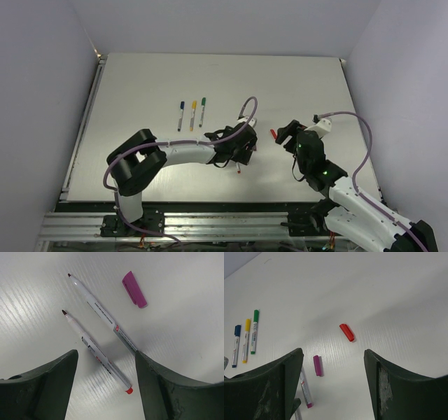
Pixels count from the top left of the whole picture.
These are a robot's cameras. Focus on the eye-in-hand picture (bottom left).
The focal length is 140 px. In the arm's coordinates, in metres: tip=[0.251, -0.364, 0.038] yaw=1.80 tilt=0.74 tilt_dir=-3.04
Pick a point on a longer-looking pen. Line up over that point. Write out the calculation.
Longer-looking pen: pixel (101, 311)
Spot straight below the gripper: (110, 349)
Offset right in the picture ≈ -0.011 m
Offset up in the picture ≈ 0.047 m
Picture right, in the arm's axes = (cos(yaw), sin(yaw)) = (cos(1.80), sin(1.80)) = (-0.227, 0.974)
Picture up, in the arm's axes = (-sin(yaw), cos(yaw)) = (-0.974, -0.227)
Move = offset right × picture right + offset up × picture up = -0.011 × (-0.227, 0.974) + 0.047 × (-0.974, -0.227) = (-0.043, -0.021) m
Target = tip + move = (0.251, -0.364) + (-0.043, -0.021) = (0.208, -0.385) m
Length of the move = √((-0.043)² + (-0.021)²) = 0.048 m
Already lined up (within 0.02 m)? 0.048 ≥ 0.02, so no
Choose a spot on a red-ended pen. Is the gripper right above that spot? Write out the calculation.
Red-ended pen: pixel (96, 353)
Spot straight below the gripper: (110, 349)
Offset right in the picture ≈ -0.019 m
Offset up in the picture ≈ -0.005 m
Picture right, in the arm's axes = (cos(yaw), sin(yaw)) = (cos(1.80), sin(1.80)) = (-0.227, 0.974)
Picture up, in the arm's axes = (-sin(yaw), cos(yaw)) = (-0.974, -0.227)
Move = offset right × picture right + offset up × picture up = -0.019 × (-0.227, 0.974) + (-0.005) × (-0.974, -0.227) = (0.009, -0.017) m
Target = tip + move = (0.251, -0.364) + (0.009, -0.017) = (0.260, -0.381) m
Length of the move = √(0.009² + (-0.017)²) = 0.019 m
Lined up (within 0.02 m)? 0.019 < 0.02, so yes
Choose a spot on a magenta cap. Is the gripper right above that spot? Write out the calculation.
Magenta cap: pixel (134, 289)
Spot straight below the gripper: (110, 349)
Offset right in the picture ≈ 0.027 m
Offset up in the picture ≈ 0.071 m
Picture right, in the arm's axes = (cos(yaw), sin(yaw)) = (cos(1.80), sin(1.80)) = (-0.227, 0.974)
Picture up, in the arm's axes = (-sin(yaw), cos(yaw)) = (-0.974, -0.227)
Move = offset right × picture right + offset up × picture up = 0.027 × (-0.227, 0.974) + 0.071 × (-0.974, -0.227) = (-0.075, 0.010) m
Target = tip + move = (0.251, -0.364) + (-0.075, 0.010) = (0.176, -0.354) m
Length of the move = √((-0.075)² + 0.010²) = 0.076 m
Lined up (within 0.02 m)? 0.076 ≥ 0.02, so no
